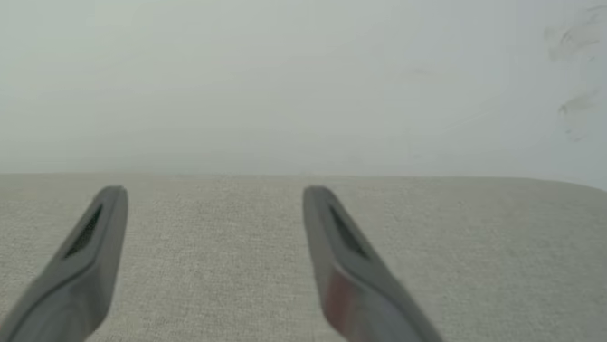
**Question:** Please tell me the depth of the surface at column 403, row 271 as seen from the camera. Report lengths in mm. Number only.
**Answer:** 361

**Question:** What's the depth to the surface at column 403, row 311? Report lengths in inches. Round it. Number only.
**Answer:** 3

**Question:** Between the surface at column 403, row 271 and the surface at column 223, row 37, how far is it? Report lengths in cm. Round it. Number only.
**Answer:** 40

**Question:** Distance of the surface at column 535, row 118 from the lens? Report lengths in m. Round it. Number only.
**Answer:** 0.66

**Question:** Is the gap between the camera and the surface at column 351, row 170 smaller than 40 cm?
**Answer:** no

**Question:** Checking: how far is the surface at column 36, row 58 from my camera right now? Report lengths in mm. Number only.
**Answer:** 605

